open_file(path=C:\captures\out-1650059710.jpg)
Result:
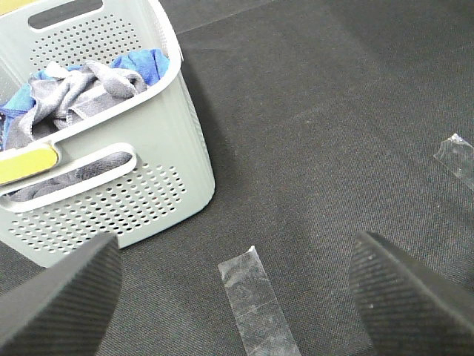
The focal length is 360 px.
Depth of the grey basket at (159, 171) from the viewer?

35.9 cm

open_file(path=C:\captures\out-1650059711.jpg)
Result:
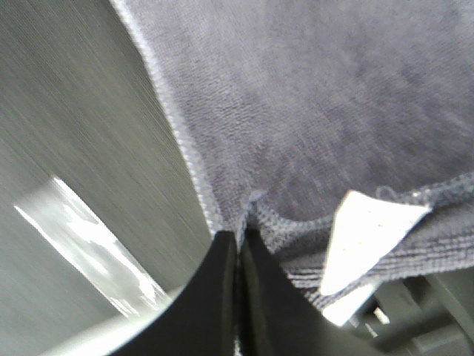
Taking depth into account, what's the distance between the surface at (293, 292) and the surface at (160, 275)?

22.8 cm

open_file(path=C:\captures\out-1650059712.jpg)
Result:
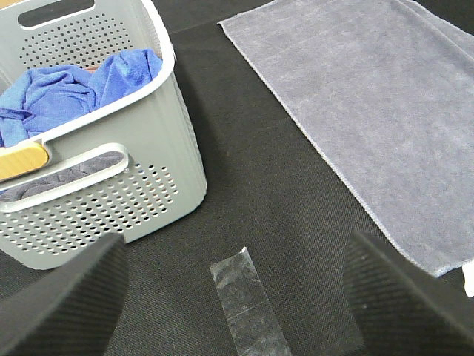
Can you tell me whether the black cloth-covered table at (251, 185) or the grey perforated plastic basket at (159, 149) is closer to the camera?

The grey perforated plastic basket

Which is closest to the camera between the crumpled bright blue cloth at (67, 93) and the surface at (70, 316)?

The surface at (70, 316)

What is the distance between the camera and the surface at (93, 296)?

9.4 cm

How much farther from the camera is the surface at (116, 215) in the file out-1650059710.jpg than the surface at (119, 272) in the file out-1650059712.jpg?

26.8 cm

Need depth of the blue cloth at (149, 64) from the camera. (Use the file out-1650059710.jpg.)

51.4 cm

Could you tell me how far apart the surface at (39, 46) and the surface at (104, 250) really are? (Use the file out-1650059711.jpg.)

14.9 cm

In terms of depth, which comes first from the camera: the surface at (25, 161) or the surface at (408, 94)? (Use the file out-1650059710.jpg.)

The surface at (25, 161)

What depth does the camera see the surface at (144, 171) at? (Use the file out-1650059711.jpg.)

24.6 cm

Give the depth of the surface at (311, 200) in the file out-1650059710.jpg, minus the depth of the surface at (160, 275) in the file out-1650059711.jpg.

13.5 cm

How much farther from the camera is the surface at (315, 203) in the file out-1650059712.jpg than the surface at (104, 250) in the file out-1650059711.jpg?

14.4 cm

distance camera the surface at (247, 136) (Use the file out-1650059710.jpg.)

51.1 cm

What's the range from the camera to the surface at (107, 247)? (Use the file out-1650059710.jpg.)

10.7 cm

